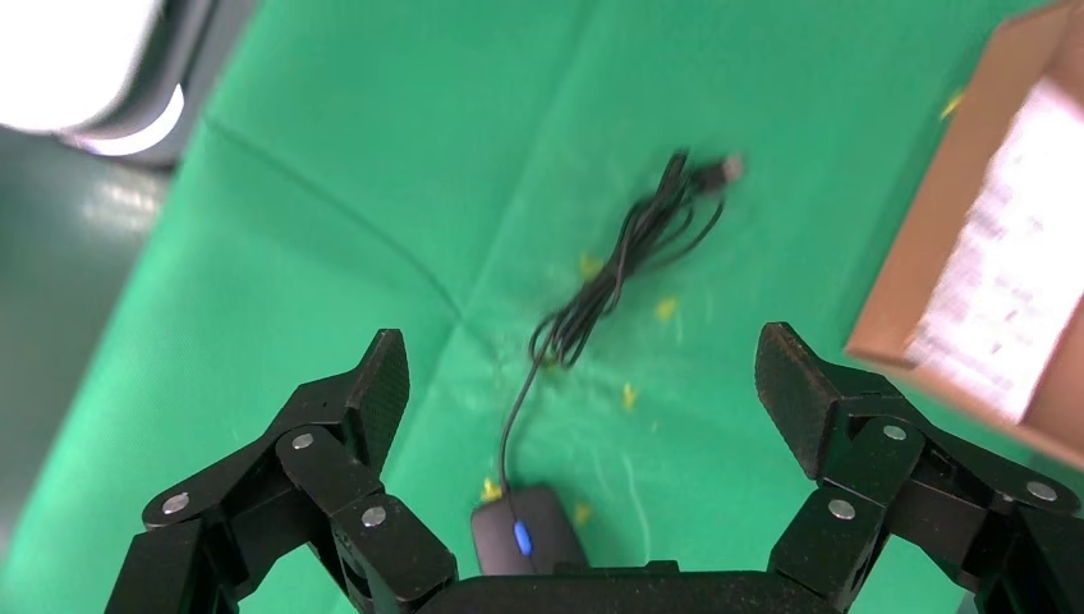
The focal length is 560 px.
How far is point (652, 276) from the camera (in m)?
0.33
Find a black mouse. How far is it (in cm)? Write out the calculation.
Pixel: (520, 527)
Opposite edges: (474, 542), (570, 523)
Apparent span = √((570 − 474)² + (542 − 523)²) = 98 px
Actual span ≈ 5.6 cm
Distance = focal length × actual span ÷ apparent span = 560 × 5.6 ÷ 98 = 32.0 cm
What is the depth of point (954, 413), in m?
0.38
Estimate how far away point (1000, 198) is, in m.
0.36
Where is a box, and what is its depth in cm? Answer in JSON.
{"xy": [969, 329], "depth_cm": 37.6}
